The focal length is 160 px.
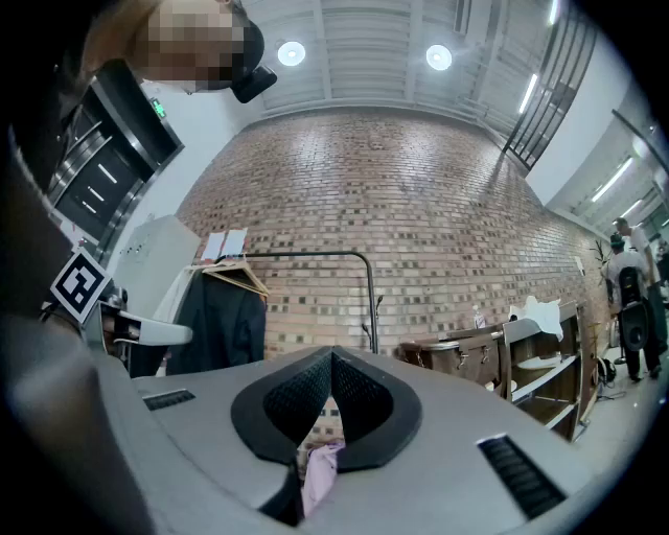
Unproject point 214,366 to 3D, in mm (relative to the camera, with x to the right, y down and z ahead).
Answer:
(-581, 482, 586)

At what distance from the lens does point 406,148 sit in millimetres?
1736

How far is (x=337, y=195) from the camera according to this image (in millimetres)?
1384

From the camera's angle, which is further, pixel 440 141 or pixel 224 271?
pixel 440 141

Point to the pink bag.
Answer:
(317, 473)

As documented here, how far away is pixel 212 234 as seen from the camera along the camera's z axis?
1.333 m

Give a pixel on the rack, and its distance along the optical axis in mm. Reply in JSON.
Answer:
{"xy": [370, 297], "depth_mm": 761}

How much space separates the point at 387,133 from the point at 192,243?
9.692ft

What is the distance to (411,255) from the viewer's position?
1.087m

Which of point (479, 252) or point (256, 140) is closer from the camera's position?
point (479, 252)

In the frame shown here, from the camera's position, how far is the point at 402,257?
1085 millimetres

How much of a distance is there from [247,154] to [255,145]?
277 millimetres

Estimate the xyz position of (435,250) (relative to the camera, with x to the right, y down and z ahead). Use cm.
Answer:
(76.8, -12.7, 109.2)

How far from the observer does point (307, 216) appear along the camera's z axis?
1301mm

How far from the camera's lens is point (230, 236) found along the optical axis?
4.236ft

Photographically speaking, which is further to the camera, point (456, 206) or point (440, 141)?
point (440, 141)

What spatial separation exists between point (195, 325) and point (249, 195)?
1.426 metres

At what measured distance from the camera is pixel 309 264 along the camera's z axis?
1111 mm

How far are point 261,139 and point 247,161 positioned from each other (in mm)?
785
